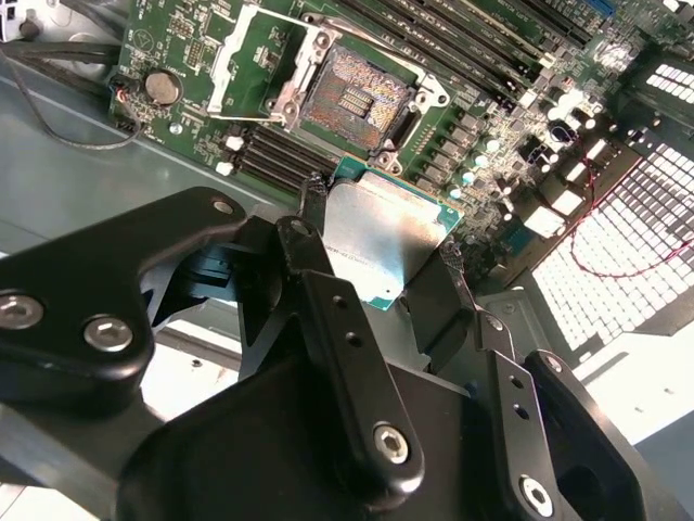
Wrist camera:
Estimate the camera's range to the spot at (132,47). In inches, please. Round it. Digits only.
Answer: 10
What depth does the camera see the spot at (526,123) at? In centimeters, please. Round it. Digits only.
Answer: 28
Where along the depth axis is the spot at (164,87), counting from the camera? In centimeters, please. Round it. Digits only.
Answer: 27
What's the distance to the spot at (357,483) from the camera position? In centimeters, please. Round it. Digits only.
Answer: 6
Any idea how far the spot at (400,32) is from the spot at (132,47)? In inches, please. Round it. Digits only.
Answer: 6
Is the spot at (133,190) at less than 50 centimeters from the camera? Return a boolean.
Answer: True
